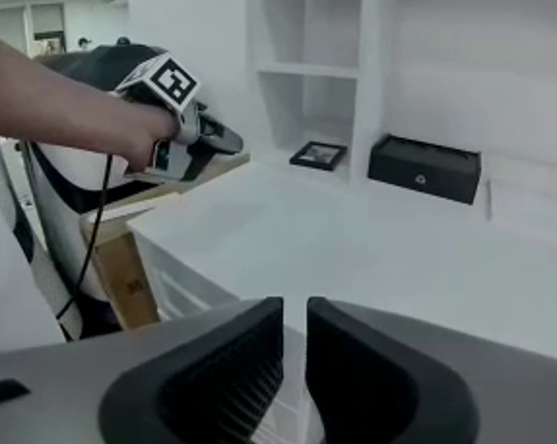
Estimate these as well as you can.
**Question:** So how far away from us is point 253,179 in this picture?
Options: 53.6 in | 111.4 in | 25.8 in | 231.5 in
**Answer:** 25.8 in

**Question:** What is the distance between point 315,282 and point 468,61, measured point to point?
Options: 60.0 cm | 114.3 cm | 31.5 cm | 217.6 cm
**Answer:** 60.0 cm

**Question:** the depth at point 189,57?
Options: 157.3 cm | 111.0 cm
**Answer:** 111.0 cm

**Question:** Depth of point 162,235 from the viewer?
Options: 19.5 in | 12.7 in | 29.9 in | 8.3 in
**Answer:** 19.5 in

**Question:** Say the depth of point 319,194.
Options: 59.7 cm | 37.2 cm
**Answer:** 59.7 cm

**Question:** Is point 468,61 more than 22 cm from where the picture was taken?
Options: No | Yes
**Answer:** Yes

